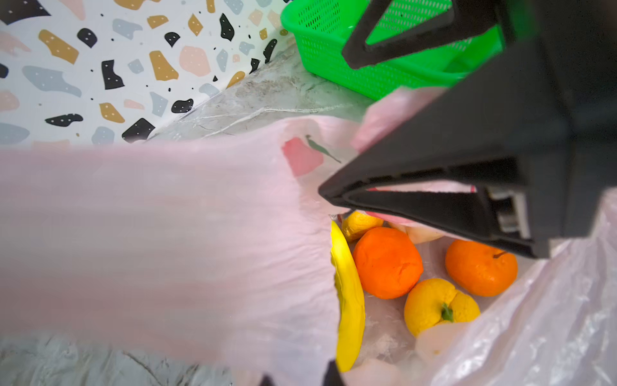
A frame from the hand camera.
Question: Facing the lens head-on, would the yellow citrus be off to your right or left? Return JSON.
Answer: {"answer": "left"}

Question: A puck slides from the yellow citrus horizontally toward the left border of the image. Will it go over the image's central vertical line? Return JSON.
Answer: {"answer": "yes"}

